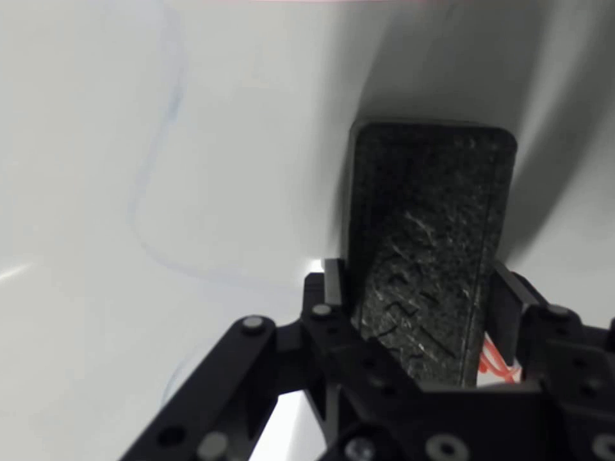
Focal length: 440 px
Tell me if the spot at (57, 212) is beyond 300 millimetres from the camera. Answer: Nope.
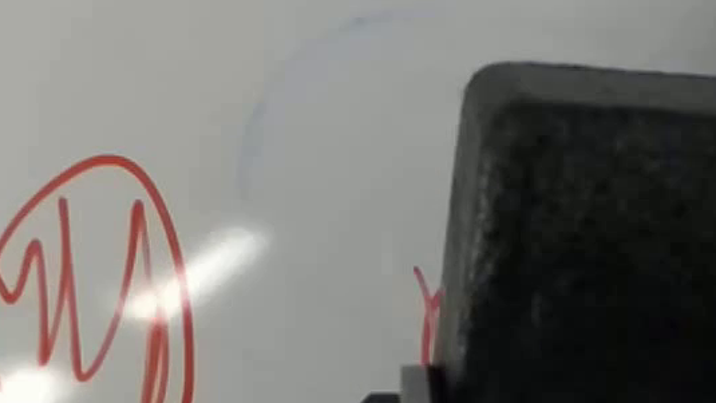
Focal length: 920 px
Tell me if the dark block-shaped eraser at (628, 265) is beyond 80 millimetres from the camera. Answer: Yep.
